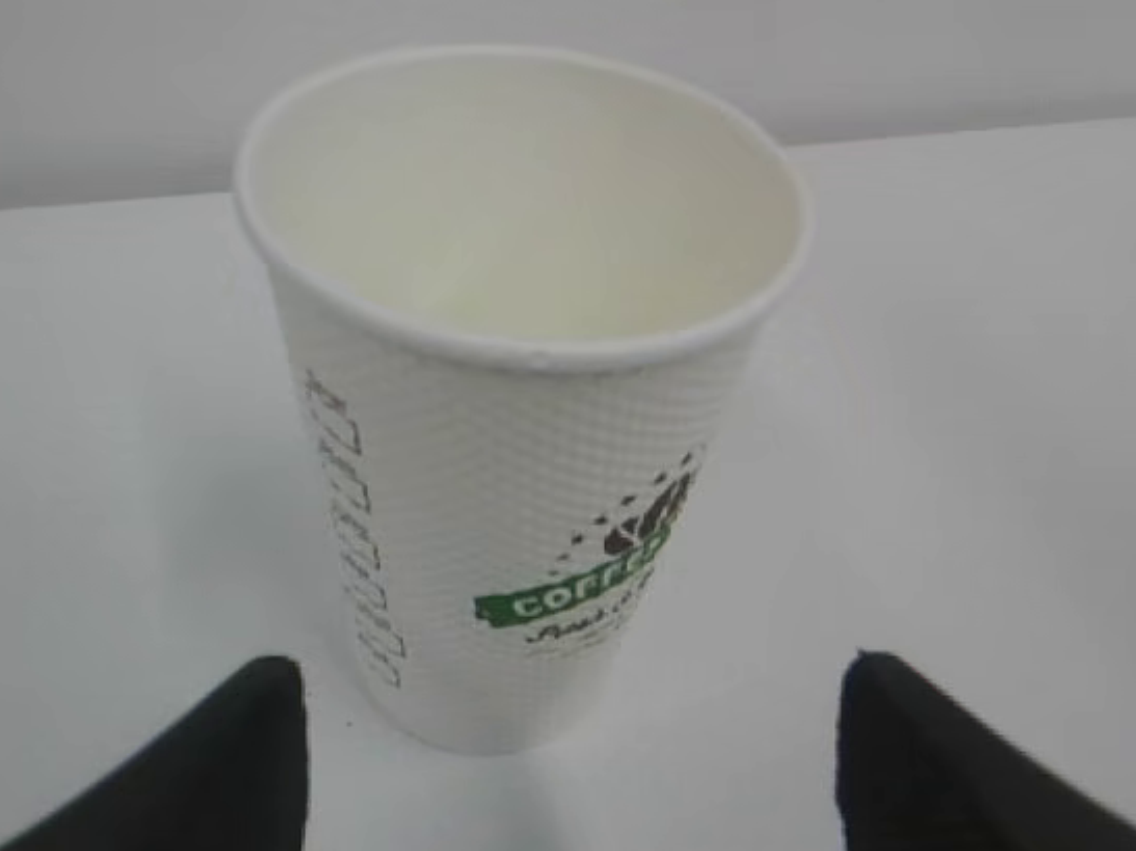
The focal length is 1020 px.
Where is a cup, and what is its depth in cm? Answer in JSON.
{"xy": [534, 252], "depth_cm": 20.7}
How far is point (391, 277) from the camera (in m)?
0.198
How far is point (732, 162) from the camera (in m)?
0.173
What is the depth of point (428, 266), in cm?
20.4
